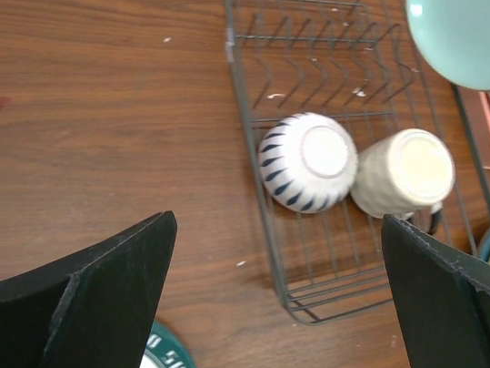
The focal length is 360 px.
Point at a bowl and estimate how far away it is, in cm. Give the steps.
Pixel: (307, 154)
Endpoints: (307, 113), (307, 212)
Apparent size = 212 - 113 = 99 px
Real size ≈ 10.5 cm
Distance from the camera = focal length * real size / apparent size = 360 * 10.5 / 99 = 38.2 cm
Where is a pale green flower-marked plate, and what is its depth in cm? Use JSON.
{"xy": [487, 29], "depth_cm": 31.2}
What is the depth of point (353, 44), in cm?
51.8
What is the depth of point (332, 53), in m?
0.500
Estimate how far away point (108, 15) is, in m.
0.401
